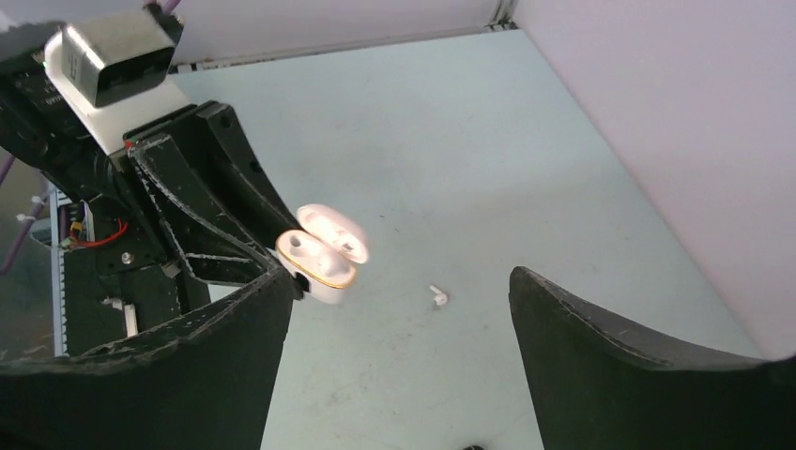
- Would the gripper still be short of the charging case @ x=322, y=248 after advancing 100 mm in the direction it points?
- no
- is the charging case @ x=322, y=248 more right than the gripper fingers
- no
